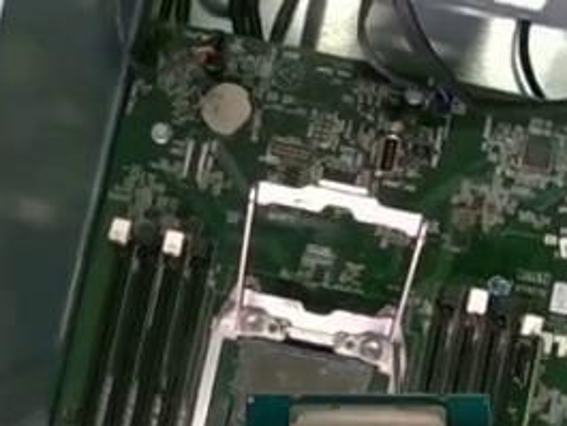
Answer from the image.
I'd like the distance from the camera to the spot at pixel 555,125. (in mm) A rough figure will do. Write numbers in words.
Three hundred twenty-eight millimetres
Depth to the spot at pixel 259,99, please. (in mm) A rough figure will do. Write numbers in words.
Three hundred thirty-four millimetres
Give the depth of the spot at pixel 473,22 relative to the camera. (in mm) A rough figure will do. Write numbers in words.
Three hundred forty-six millimetres
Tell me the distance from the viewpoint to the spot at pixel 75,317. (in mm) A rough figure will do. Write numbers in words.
Three hundred thirty-three millimetres
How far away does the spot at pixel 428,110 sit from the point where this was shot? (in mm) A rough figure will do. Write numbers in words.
Three hundred thirty-one millimetres
